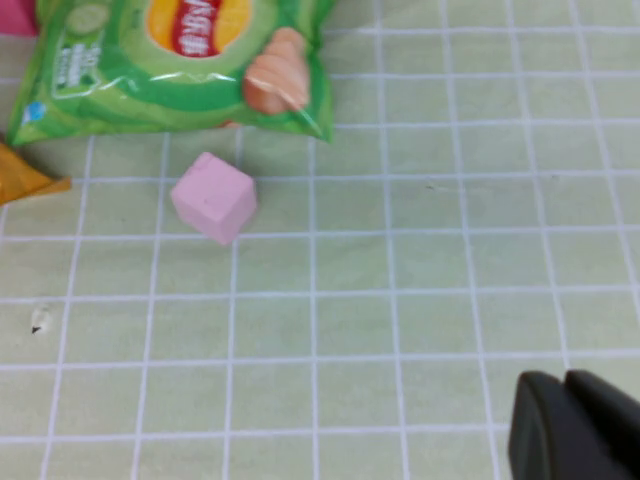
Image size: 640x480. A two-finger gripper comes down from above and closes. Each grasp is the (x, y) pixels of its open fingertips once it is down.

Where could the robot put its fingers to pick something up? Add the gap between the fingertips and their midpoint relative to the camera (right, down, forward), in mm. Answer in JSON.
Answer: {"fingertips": [[168, 213], [267, 202]], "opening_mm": 62, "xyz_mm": [-62, -28, 380]}

